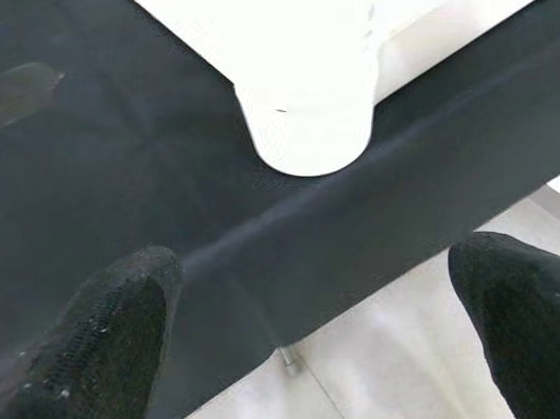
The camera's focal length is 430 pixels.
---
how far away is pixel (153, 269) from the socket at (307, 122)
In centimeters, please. About 13 centimetres.
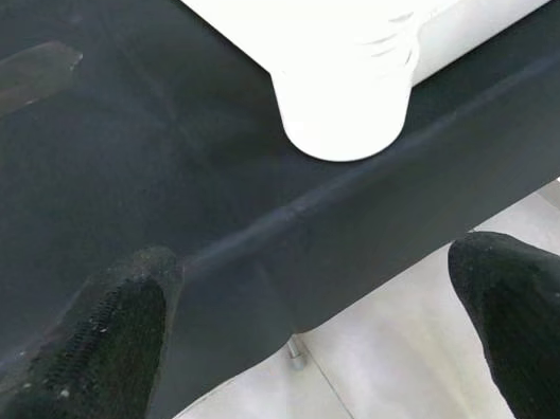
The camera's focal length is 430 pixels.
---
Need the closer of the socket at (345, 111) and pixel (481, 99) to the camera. The socket at (345, 111).
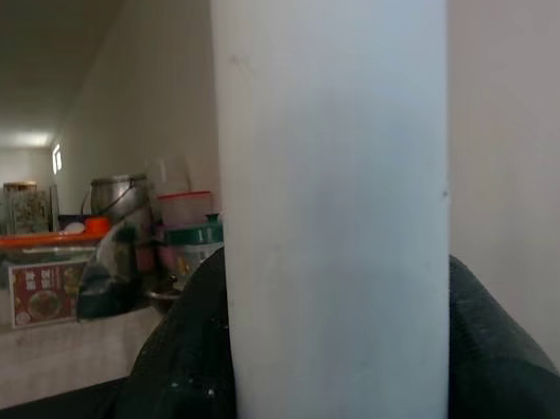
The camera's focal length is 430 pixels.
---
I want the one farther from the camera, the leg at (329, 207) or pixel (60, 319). Pixel (60, 319).
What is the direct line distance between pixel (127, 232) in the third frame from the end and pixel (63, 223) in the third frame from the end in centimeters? About 4 centimetres.
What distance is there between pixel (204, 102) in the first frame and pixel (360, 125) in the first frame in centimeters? About 11 centimetres.
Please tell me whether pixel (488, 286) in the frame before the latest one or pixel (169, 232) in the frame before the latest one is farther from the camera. Pixel (169, 232) in the frame before the latest one.
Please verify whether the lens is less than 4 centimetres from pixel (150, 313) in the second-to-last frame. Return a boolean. False
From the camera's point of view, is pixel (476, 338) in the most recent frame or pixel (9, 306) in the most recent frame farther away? Pixel (9, 306) in the most recent frame.
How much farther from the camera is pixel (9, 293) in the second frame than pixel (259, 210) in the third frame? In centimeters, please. 16 centimetres.
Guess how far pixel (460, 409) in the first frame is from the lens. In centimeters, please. About 76 centimetres.
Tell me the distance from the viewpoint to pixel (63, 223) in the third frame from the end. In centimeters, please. About 25 centimetres.
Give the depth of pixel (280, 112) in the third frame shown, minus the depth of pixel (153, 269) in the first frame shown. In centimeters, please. -3 centimetres.
